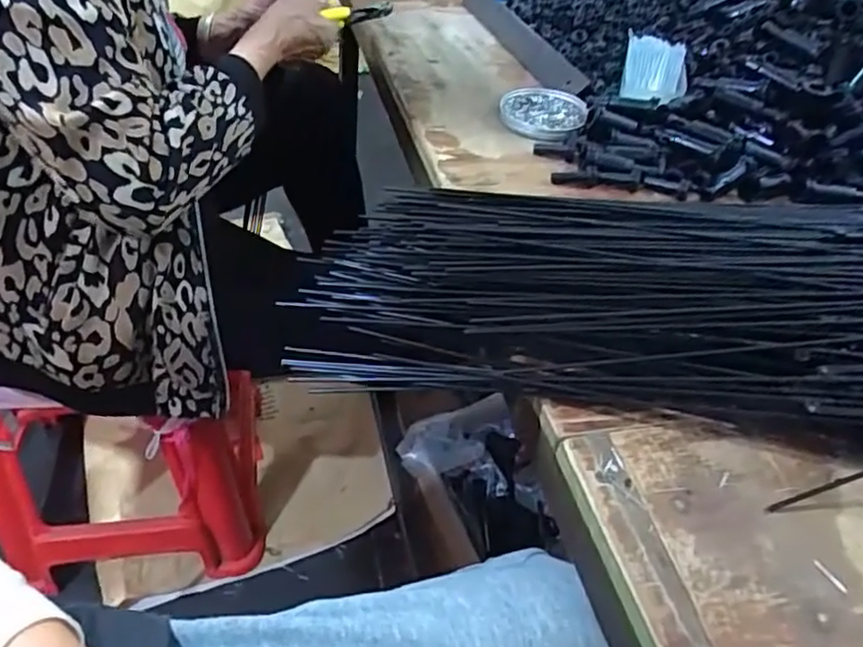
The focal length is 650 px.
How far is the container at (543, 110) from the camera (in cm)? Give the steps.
Opposite edges: (499, 105), (586, 120)
Actual span ≈ 9.3 cm
Span in the image = √((586 − 499)² + (120 − 105)²) = 88 px
Distance from the camera = focal length × actual span ÷ span in the image = 650 × 9.3 ÷ 88 = 68.7 cm
